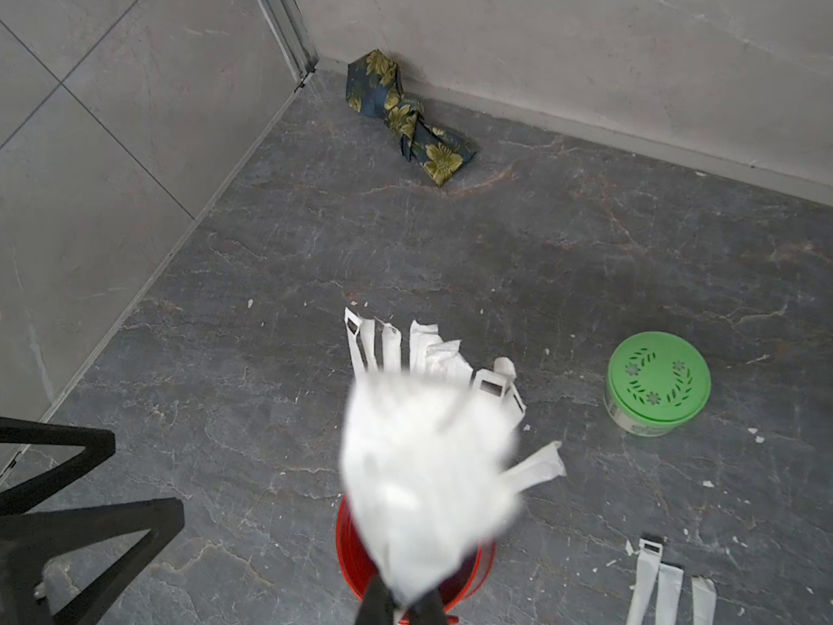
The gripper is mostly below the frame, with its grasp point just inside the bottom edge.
What distance along the pointing axis separates the jaws from the green-lidded jar?
A: 22.9cm
B: 39.6cm
A
left or right for the green-lidded jar
A: right
B: left
A
